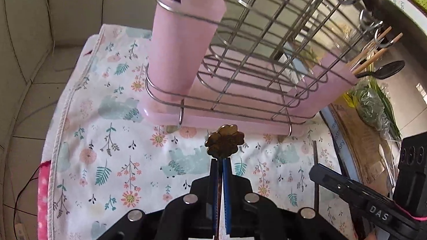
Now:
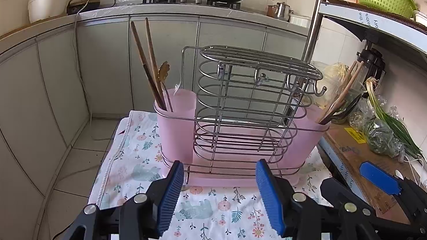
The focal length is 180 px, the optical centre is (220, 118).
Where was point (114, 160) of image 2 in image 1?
[75, 91]
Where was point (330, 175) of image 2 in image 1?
[328, 132]
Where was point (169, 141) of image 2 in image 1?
[169, 58]
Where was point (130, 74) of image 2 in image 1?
out of view
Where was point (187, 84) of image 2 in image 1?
hidden
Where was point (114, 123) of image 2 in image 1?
[79, 51]
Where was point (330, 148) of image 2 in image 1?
hidden
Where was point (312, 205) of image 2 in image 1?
on the gripper
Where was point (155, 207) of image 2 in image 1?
on the gripper
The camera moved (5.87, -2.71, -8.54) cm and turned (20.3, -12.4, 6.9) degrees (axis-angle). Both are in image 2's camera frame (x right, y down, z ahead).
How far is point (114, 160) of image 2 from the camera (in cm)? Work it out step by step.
Match in image 1: (75, 91)
Lens distortion: too large to triangulate
Estimated depth ≈ 30.1 cm
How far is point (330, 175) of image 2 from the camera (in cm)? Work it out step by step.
Match in image 1: (328, 132)
Lens distortion: too large to triangulate
Estimated depth ≈ 34.0 cm
